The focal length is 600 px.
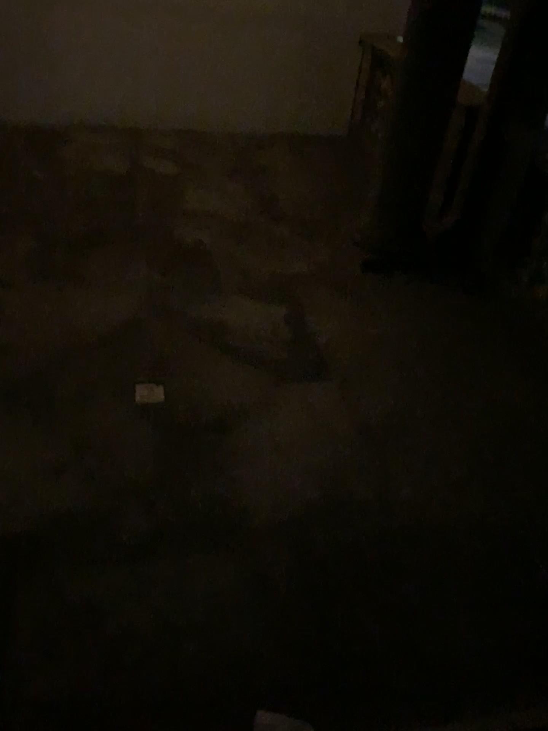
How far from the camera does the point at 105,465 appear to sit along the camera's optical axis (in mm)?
2600

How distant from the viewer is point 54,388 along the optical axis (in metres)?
2.95

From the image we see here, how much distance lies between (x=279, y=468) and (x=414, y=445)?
0.68 meters

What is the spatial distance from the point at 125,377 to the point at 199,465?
0.71 m

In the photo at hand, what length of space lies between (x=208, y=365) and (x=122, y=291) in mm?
895

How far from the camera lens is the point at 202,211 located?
478 centimetres

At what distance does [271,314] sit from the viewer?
3703mm

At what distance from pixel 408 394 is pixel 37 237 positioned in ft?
9.03

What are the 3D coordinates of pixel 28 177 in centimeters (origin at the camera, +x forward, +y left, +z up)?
(493, 200, 148)

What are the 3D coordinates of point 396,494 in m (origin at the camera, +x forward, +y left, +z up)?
(2.65, -0.54, -0.60)

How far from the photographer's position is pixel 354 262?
4359 millimetres

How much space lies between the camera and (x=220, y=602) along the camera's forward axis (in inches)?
84.4

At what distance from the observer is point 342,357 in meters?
3.41

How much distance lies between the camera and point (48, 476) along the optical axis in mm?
2518

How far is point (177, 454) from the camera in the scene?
270cm

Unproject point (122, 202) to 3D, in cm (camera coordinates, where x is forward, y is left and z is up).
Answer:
(474, 118, 122)

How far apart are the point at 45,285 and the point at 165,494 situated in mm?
1832
